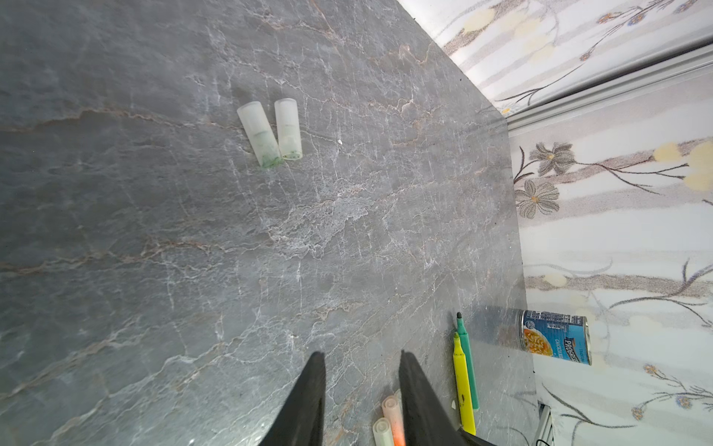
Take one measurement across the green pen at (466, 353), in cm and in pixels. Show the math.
Actual span ≈ 12.4 cm
Edge pixels: (458, 312), (478, 409)
Span in pixels = sqrt((478 - 458)^2 + (409 - 312)^2) = 99 px
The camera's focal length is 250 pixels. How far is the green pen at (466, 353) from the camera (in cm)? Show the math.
Depth = focal length * actual span / span in pixels = 250 * 12.4 / 99 = 31.3 cm
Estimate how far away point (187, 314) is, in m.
0.13
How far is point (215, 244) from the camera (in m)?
0.14
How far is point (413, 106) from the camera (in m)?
0.31
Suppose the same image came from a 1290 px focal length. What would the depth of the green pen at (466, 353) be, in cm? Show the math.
Depth = focal length * actual span / span in pixels = 1290 * 12.4 / 99 = 161.6 cm
